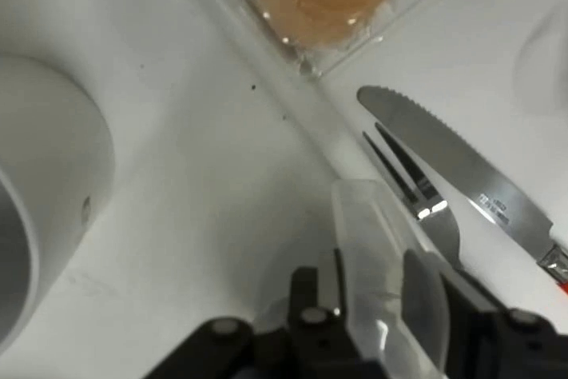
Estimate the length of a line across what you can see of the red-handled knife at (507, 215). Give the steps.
True size ≈ 1.7 cm
Edges: (498, 226), (526, 195)
Size in the image = sqrt((526 - 498)^2 + (226 - 195)^2) = 42 px
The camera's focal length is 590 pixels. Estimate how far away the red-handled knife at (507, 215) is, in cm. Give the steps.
Distance from the camera = focal length * true size / size in the image = 590 * 1.7 / 42 = 23.9 cm
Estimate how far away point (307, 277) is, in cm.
15.1
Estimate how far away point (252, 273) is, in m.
0.262
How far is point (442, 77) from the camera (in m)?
0.230
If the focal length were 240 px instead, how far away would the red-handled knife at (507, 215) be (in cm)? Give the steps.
Distance from the camera = focal length * true size / size in the image = 240 * 1.7 / 42 = 9.7 cm
